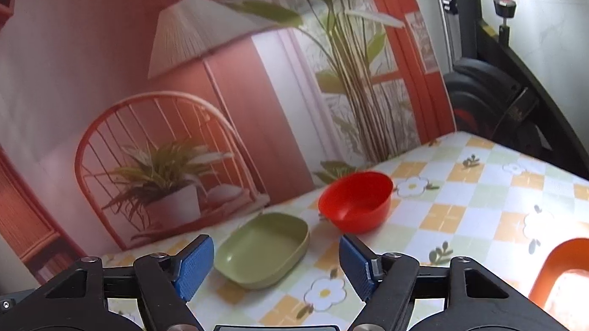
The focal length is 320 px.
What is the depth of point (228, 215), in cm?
74.9
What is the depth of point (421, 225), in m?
0.404
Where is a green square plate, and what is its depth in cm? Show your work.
Position in the image: (263, 248)
Edges: (232, 281), (295, 216)
Apparent size = sqrt((295 - 232)^2 + (281 - 216)^2) = 91 px
True size ≈ 14.4 cm
Depth = focal length * true size / apparent size = 320 * 14.4 / 91 = 50.6 cm
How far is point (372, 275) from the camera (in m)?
0.089
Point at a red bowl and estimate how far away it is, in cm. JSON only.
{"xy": [357, 201], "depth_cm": 49.6}
